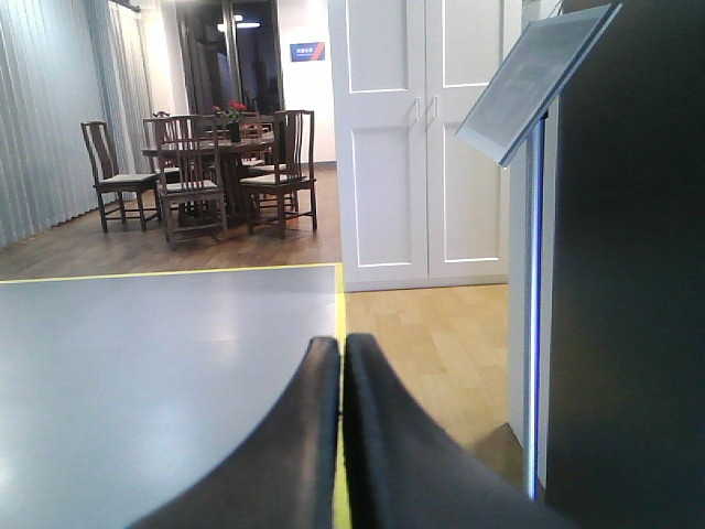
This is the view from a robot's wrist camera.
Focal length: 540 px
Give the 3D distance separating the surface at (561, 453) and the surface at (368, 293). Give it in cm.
187
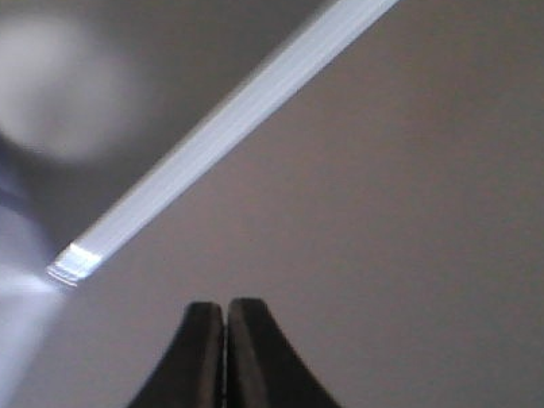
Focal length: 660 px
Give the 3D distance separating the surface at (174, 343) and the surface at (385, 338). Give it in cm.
25
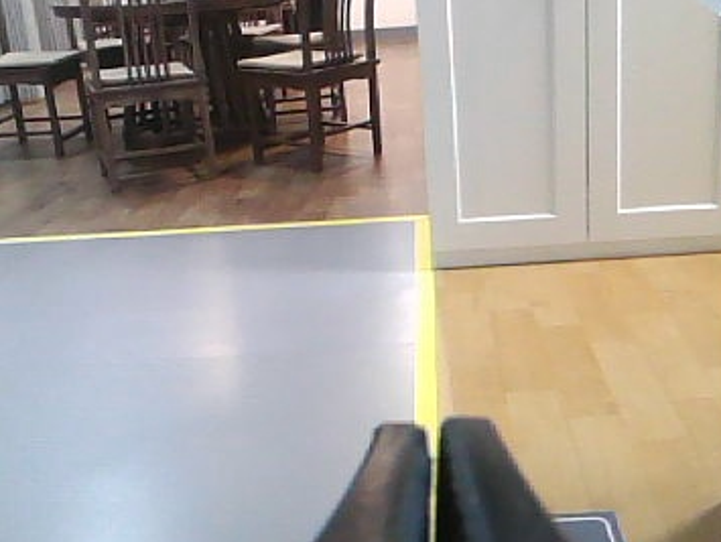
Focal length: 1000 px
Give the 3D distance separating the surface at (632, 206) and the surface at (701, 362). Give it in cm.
78
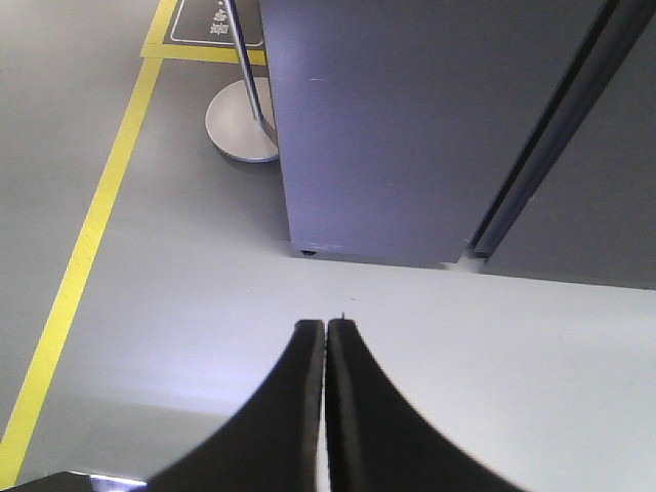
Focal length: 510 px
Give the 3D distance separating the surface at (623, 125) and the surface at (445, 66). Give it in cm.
27
